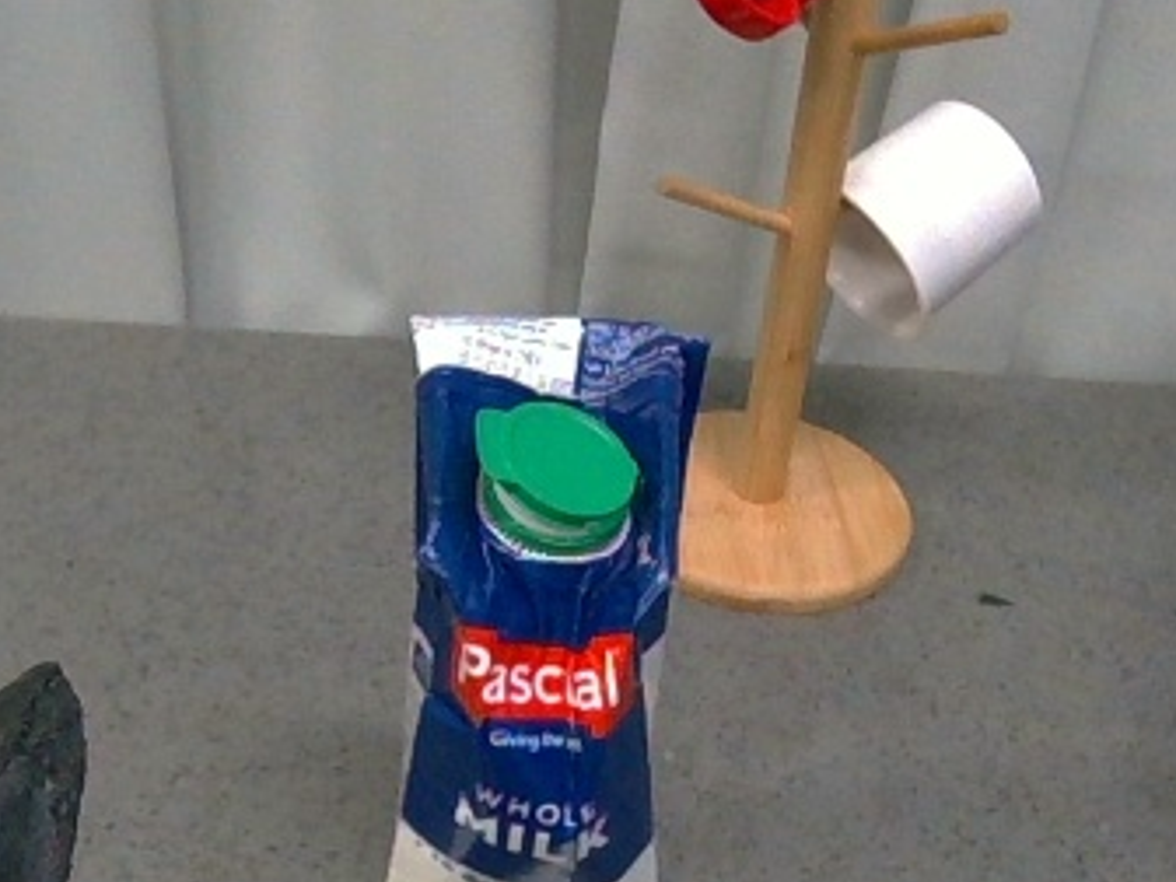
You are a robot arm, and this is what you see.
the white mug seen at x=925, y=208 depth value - 51 cm.
